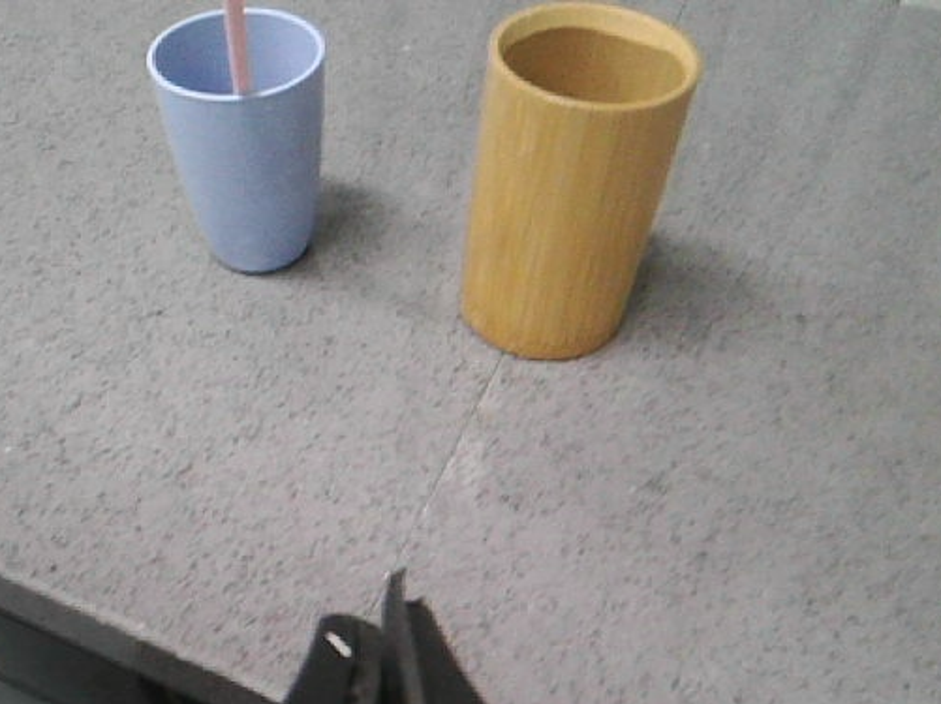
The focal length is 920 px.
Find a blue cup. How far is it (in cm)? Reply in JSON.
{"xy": [239, 137], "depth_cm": 40.4}
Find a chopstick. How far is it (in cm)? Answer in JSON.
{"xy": [237, 45], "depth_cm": 38.7}
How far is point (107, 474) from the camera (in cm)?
39.7
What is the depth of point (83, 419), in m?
0.417
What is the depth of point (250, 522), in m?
0.380
